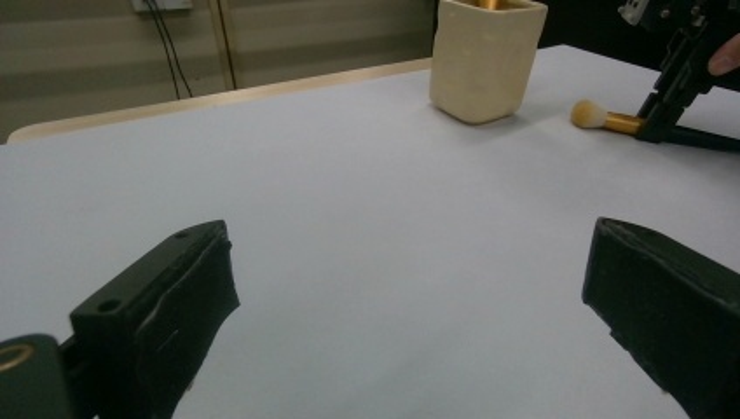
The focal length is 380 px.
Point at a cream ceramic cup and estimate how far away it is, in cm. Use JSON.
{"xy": [486, 39], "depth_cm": 33.4}
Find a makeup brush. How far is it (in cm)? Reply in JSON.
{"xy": [589, 116], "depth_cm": 39.2}
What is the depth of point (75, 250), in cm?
23.5
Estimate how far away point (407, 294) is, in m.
0.215
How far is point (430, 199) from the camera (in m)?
0.287
